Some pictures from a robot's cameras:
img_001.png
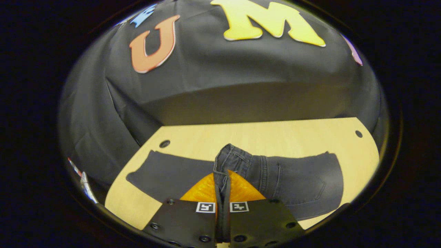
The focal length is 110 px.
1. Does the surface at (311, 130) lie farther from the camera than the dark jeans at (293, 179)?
Yes.
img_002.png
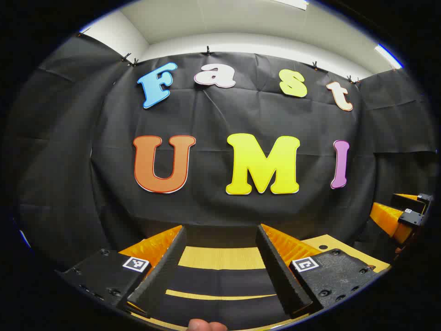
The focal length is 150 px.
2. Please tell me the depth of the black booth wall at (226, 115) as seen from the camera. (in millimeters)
464 mm.
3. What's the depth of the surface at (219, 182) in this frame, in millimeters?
457 mm.
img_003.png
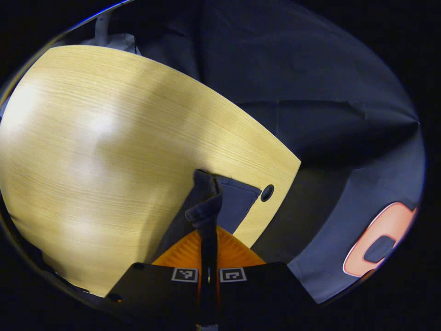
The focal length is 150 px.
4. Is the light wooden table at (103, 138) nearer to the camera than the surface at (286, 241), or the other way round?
The light wooden table at (103, 138).
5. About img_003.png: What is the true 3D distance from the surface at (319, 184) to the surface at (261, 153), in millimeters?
263 mm.
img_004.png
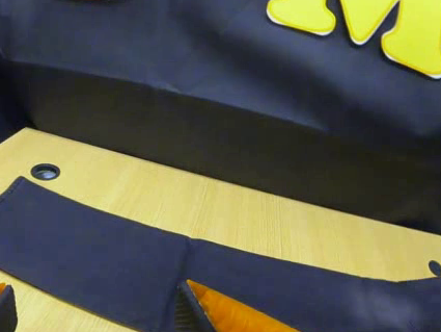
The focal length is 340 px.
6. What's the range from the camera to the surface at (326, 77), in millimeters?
468 mm.
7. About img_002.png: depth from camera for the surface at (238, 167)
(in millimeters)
457 mm.
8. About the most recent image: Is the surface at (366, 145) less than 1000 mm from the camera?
Yes.
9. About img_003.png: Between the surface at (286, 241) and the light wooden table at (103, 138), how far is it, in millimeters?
556 mm.
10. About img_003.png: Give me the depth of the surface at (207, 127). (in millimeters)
222 mm.
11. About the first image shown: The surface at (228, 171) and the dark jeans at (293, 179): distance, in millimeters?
168 mm.
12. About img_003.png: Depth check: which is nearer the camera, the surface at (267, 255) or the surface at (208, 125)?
The surface at (208, 125).
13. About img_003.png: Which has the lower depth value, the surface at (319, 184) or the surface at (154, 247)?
The surface at (154, 247).
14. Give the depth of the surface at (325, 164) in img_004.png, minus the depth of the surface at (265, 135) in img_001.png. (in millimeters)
202 mm.
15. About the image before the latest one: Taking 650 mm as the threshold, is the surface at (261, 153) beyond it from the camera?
No.
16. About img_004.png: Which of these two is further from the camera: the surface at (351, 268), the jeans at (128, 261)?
The surface at (351, 268).
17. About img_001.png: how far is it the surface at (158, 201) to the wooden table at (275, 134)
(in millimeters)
420 mm.
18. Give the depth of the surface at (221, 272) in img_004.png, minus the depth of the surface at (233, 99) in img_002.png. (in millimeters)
-68 mm.
